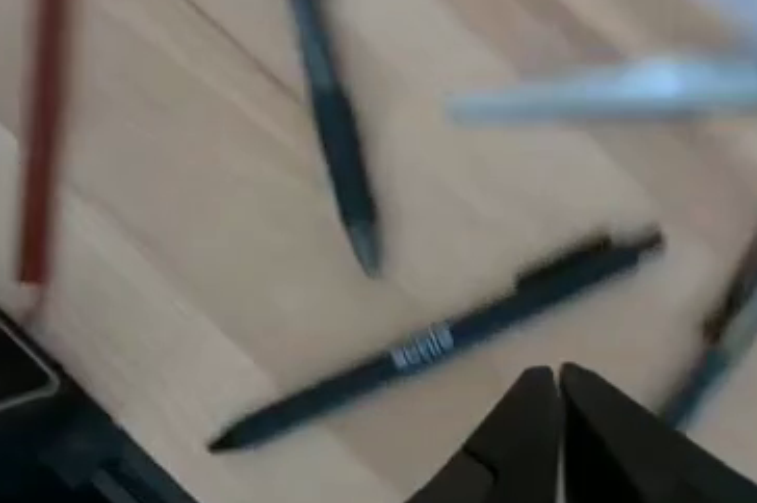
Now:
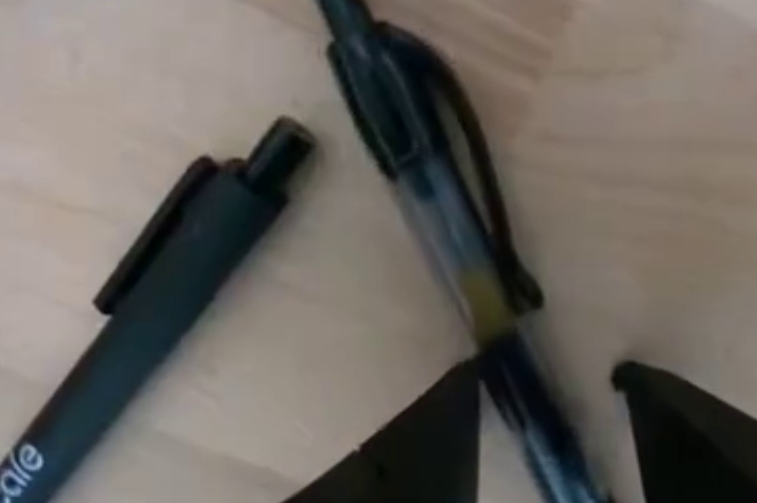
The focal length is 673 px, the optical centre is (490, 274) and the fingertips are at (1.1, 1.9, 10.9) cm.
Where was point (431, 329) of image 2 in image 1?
[665, 349]
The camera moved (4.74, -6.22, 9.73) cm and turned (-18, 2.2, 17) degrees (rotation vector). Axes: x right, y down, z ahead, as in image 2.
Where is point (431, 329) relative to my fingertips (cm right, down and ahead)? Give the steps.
In image 1: (665, 349)
Lens distortion: small
With the camera's turn undone = (665, 349) rotated by (18, -2.2, -17) degrees = (625, 86)
Shift in y = 86 - 329 = -243 px
Pixels from centre = 86 - 274 = -188 px
Depth = (focal length * move down - pixels from centre * move ahead) / shift = (673 * (-6.22) - (-188) * 9.73) / (-243) = (-4186.06 - (-1829.24)) / (-243) = -2356.82 / (-243) = 9.7 cm
Right of the camera = (x - centre x) * depth / focal length = (431 - 490) * 9.7 / 673 = -0.9 cm
Down from the camera = (y - centre y) * depth / focal length = (329 - 274) * 9.7 / 673 = 0.8 cm
From the fingertips = (right, down, depth) - fingertips = (-0.9, 0.8, 9.7) - (1.1, 1.9, 10.9) = (-2.0, -1.1, -1.2) cm
Would closing now pinch that exact spot? maybe
